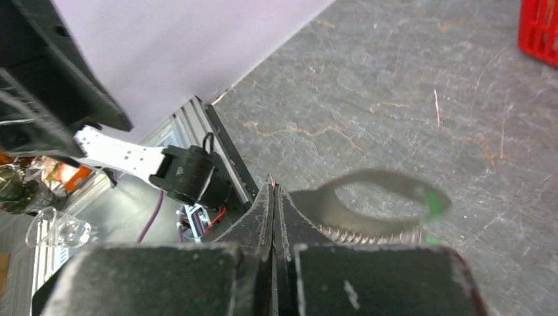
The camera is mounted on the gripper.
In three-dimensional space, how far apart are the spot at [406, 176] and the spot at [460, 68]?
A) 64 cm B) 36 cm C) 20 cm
C) 20 cm
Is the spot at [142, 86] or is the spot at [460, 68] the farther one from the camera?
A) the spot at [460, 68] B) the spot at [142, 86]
B) the spot at [142, 86]
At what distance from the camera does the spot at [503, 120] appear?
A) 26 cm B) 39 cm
B) 39 cm
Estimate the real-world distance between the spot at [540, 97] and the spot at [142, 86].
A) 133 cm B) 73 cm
B) 73 cm
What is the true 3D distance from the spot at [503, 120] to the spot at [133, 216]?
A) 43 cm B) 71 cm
B) 71 cm
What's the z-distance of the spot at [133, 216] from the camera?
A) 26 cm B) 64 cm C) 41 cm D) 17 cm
B) 64 cm
